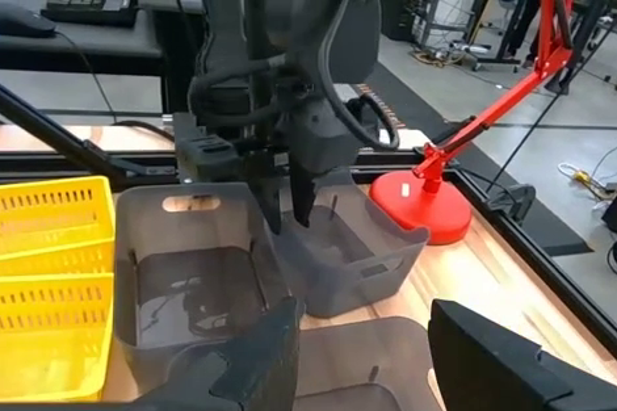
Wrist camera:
As shown by the wrist cam, the gripper reaches the yellow basket @ (12, 334) in aim by moving down.
Measured at the fingertips, my distance to the dark grey basket @ (341, 282) is 30 centimetres.
The axial distance from the jaws to the yellow basket @ (12, 334) is 21 centimetres.
The lateral correction needed for the yellow basket @ (12, 334) is to the left.
